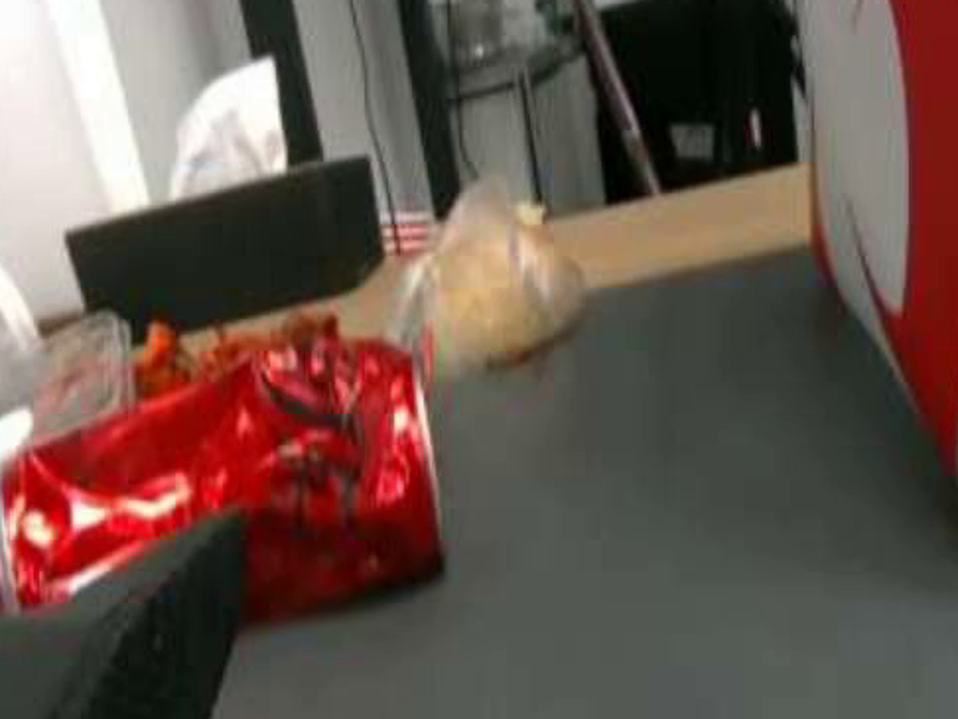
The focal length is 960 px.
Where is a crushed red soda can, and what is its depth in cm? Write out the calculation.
Position in the image: (308, 436)
Edges: (1, 549), (427, 435)
Apparent size = √((427 - 1)² + (549 - 435)²) = 441 px
Real size ≈ 13.1 cm
Distance = focal length · real size / apparent size = 960 · 13.1 / 441 = 28.5 cm
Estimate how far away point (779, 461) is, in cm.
32.4
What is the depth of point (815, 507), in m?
0.292
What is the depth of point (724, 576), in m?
0.272
